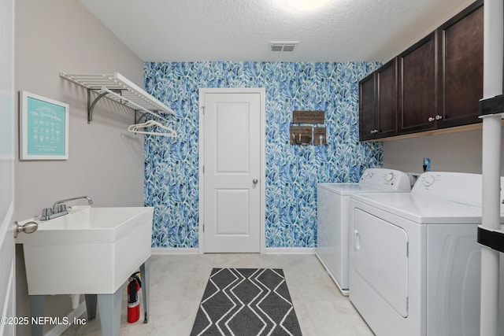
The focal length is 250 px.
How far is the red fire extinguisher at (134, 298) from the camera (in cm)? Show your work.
Edges: (134, 273), (133, 323)
True span ≈ 36.9 cm
Span in the image = √((134 - 133)² + (323 - 273)²) = 50 px
Depth = focal length × true span / span in the image = 250 × 36.9 / 50 = 184.5 cm
